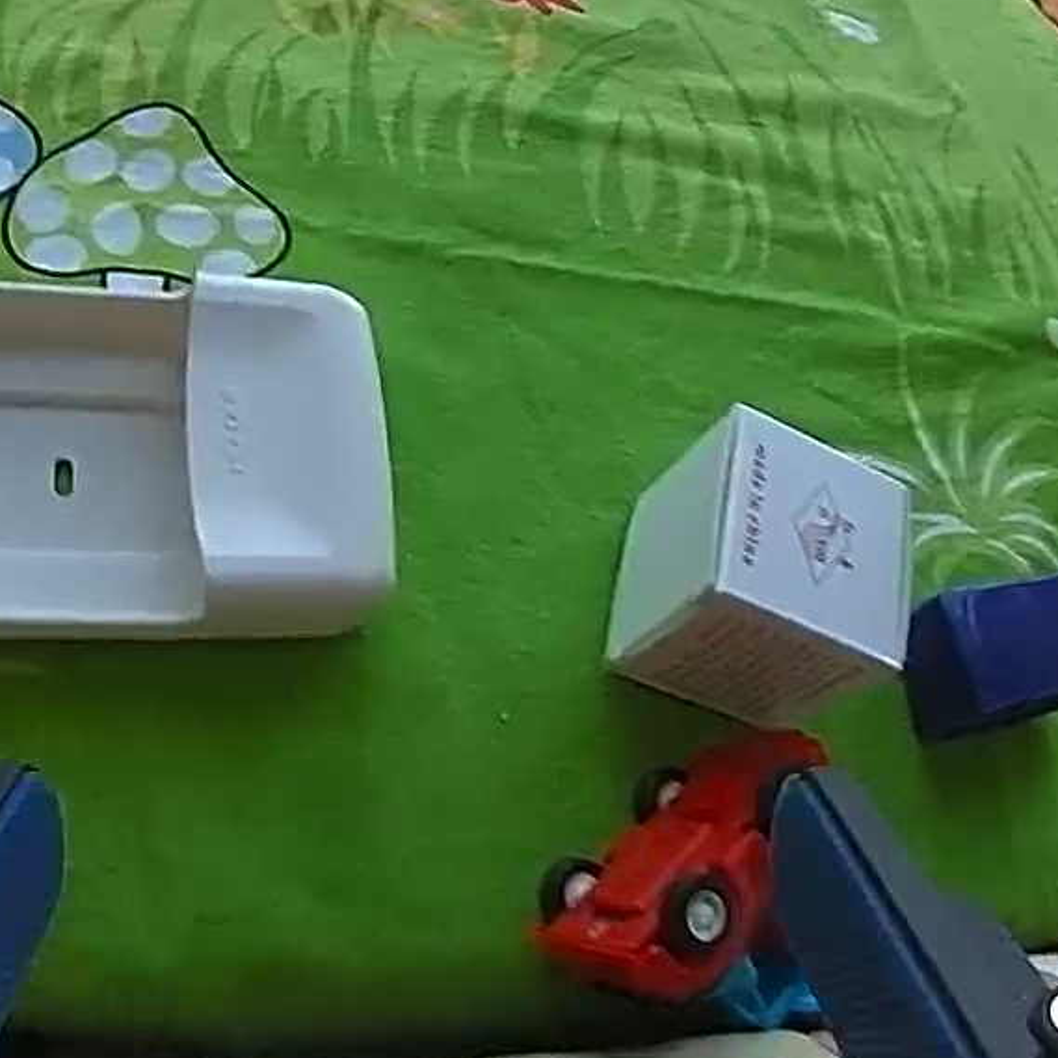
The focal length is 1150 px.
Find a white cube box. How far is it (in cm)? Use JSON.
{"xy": [759, 569], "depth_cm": 18.3}
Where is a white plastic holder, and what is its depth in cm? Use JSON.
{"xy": [155, 467], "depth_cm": 20.4}
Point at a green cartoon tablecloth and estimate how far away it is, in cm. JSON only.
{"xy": [434, 114], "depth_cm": 26.7}
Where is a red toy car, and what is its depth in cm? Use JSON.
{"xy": [675, 876], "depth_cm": 16.8}
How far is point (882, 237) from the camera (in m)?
0.295
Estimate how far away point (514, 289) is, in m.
0.250
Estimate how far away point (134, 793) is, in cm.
18.1
